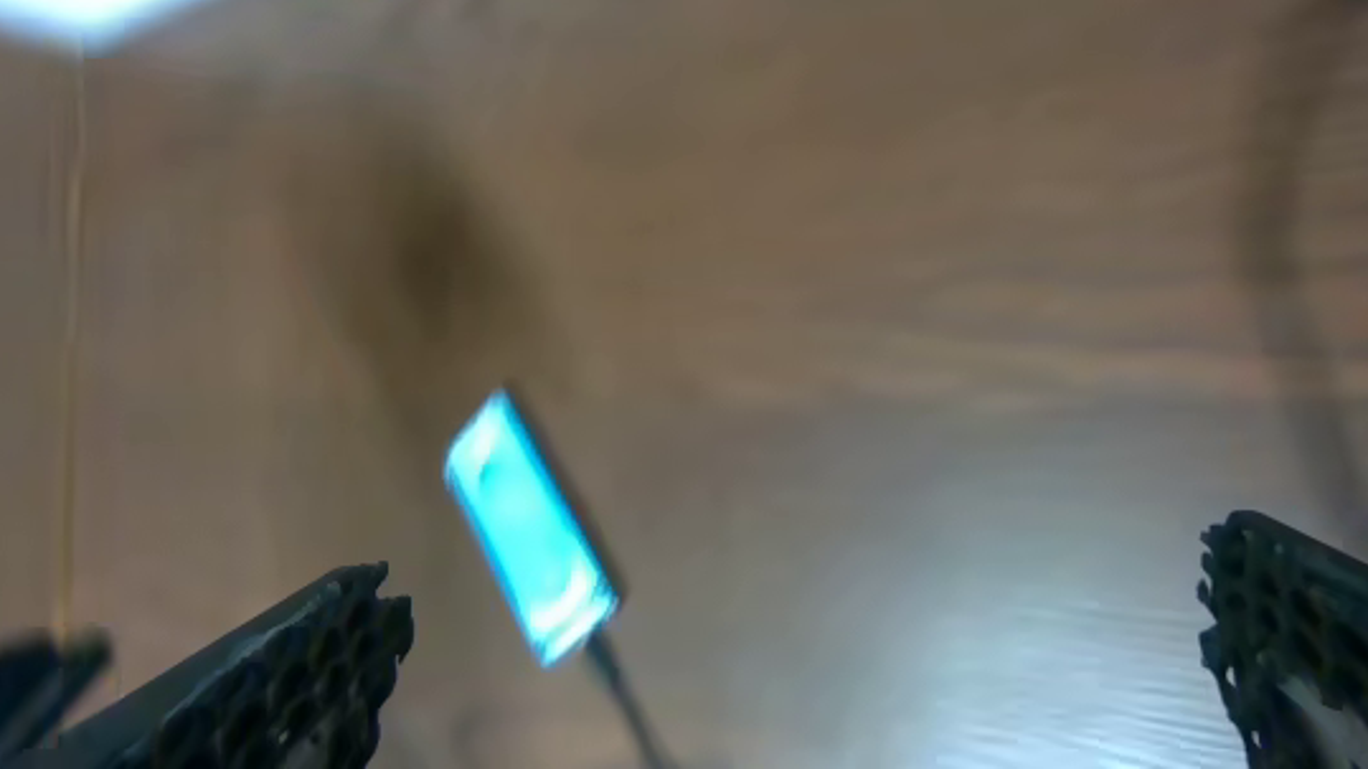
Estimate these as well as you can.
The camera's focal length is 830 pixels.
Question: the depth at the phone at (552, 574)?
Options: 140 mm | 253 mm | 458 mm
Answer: 458 mm

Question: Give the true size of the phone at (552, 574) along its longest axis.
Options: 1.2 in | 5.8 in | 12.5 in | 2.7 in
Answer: 5.8 in

